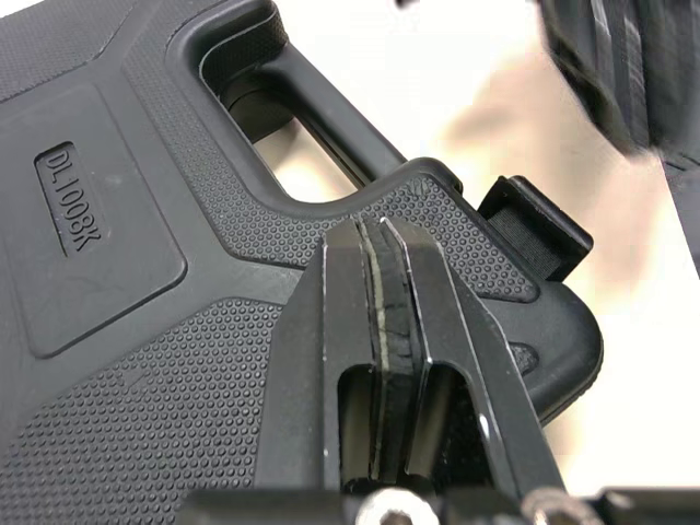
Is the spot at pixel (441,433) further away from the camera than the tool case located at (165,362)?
no
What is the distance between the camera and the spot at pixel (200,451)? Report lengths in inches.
3.6
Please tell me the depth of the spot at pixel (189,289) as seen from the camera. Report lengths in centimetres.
10.8
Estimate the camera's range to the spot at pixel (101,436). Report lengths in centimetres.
9.4
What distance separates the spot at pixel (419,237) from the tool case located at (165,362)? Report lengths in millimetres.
65
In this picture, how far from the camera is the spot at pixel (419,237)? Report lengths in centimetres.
8.3
